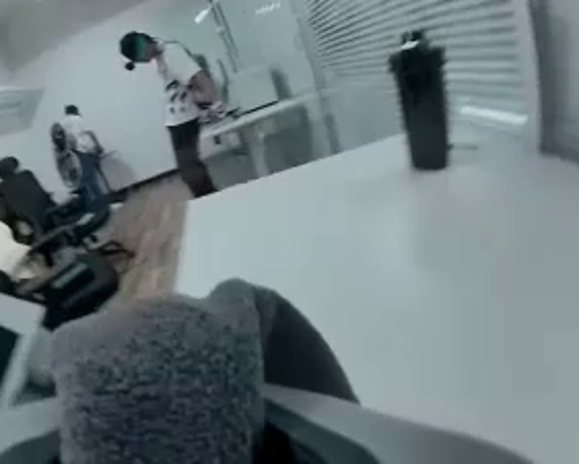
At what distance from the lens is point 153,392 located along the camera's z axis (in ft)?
0.190

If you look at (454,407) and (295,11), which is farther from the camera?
(295,11)

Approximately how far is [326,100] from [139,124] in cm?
371.0

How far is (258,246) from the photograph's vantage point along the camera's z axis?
43.4cm

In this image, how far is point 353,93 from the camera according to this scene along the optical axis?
1192 millimetres

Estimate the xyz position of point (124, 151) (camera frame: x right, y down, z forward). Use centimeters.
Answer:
(-247.9, -127.7, 425.0)

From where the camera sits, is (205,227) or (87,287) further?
(87,287)

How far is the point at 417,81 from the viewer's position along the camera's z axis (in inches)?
18.19

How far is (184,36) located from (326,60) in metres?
3.632

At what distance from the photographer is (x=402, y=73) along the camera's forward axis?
1.522 feet

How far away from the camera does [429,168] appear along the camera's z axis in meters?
0.525

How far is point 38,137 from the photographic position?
379.3cm

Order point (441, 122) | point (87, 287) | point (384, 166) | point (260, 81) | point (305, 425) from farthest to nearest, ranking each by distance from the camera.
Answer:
1. point (260, 81)
2. point (87, 287)
3. point (384, 166)
4. point (441, 122)
5. point (305, 425)

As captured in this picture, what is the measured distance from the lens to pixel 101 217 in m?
2.141

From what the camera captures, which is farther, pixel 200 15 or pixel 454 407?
pixel 200 15

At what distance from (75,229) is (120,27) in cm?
353.2

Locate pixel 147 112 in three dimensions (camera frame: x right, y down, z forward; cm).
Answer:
(-202.6, -182.0, 411.8)

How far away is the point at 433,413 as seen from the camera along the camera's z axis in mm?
198

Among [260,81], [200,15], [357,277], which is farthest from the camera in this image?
[200,15]

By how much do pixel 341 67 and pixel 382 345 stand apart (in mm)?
1203

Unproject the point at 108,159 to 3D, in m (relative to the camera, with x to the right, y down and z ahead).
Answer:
(-2.769, -1.164, 4.223)

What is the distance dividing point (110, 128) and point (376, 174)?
4.735 meters

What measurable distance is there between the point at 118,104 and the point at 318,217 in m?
4.725
